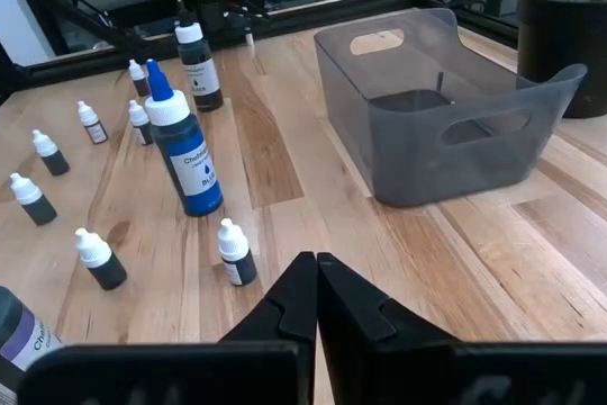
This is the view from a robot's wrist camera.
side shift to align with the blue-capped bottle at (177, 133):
0.08 m left
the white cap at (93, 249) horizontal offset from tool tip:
0.13 m left
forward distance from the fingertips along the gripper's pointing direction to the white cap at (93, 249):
0.11 m
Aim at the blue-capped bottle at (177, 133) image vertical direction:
up
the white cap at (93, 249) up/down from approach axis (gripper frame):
0.05 m down
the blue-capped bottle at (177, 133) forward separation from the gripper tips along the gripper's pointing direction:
0.15 m
